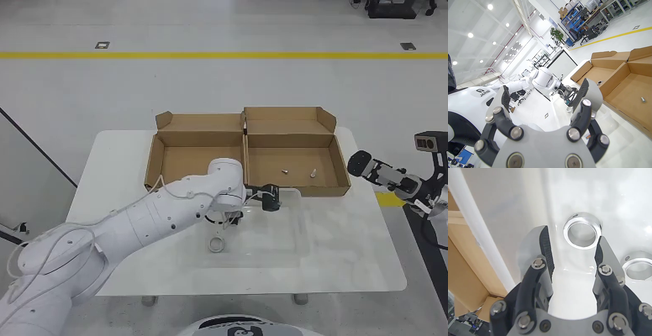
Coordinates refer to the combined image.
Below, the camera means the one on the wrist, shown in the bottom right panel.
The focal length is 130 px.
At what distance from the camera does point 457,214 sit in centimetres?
12.5

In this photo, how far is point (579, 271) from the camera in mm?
217

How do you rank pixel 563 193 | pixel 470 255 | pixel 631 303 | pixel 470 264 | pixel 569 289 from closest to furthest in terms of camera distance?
pixel 631 303 → pixel 563 193 → pixel 569 289 → pixel 470 255 → pixel 470 264

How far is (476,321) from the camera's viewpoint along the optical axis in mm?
3245

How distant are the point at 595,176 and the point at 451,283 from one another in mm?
387

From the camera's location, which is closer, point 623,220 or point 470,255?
point 623,220

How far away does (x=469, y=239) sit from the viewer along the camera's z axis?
268 mm

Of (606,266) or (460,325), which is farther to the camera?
(460,325)

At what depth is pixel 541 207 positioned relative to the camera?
160 mm

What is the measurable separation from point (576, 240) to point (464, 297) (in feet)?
1.169

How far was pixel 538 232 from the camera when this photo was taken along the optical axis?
4.54 inches

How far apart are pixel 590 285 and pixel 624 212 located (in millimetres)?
150

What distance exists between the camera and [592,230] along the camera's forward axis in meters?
0.154

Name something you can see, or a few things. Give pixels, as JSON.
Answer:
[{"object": "clear tray", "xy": [458, 186]}]

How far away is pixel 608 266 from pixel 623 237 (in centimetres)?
8.2

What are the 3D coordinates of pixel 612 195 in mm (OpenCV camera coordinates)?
(67, -61, 120)

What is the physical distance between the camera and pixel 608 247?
10.7 centimetres

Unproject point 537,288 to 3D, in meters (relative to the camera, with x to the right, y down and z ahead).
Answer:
(-0.008, 0.023, 0.083)
